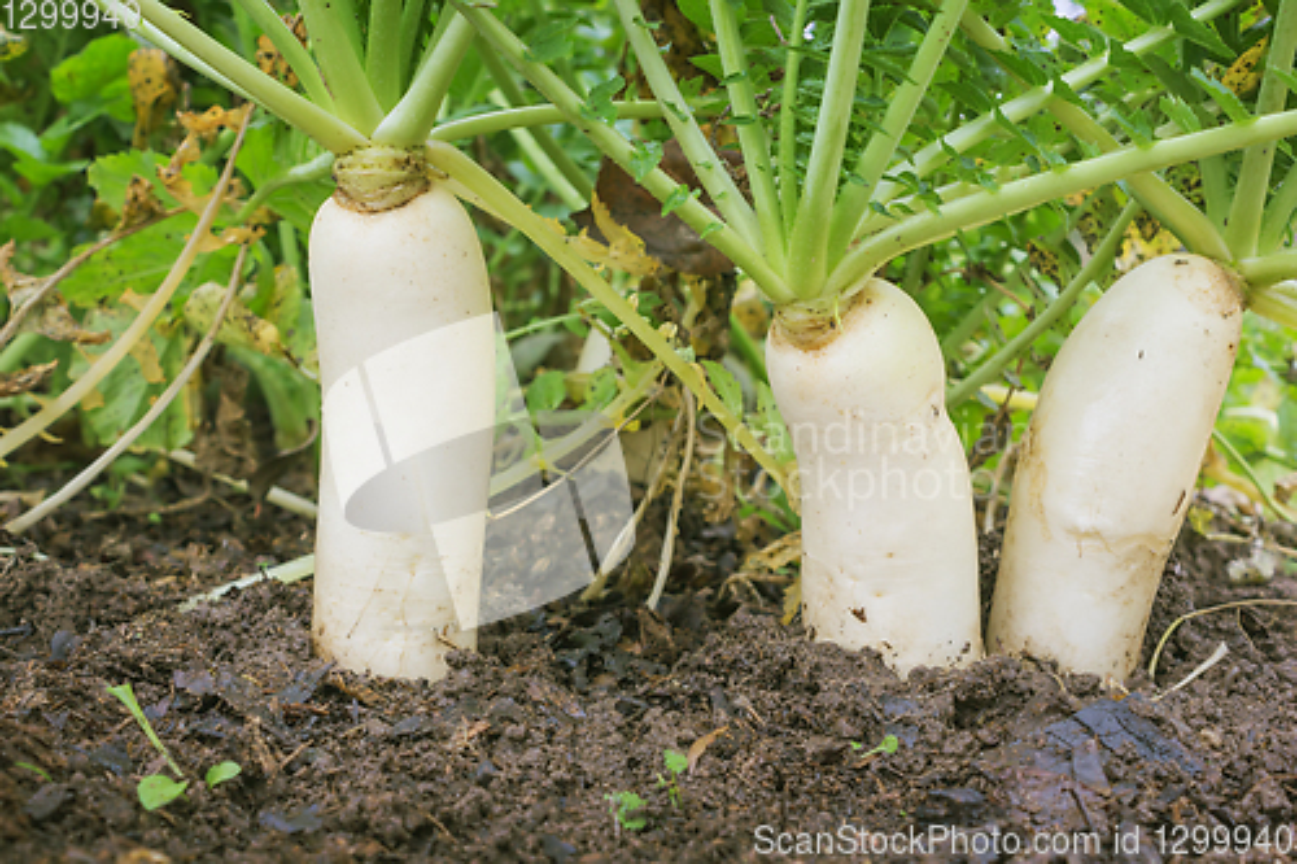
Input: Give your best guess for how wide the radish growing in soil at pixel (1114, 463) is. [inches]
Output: 3.1 inches.
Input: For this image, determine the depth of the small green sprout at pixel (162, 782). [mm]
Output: 425 millimetres.
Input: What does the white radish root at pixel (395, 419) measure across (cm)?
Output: 7.3 centimetres.
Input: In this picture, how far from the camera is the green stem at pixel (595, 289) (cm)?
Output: 51.8 centimetres.
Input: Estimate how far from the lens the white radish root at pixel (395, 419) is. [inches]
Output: 20.4 inches.
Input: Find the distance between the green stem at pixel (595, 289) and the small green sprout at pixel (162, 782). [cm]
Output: 25.7 centimetres.
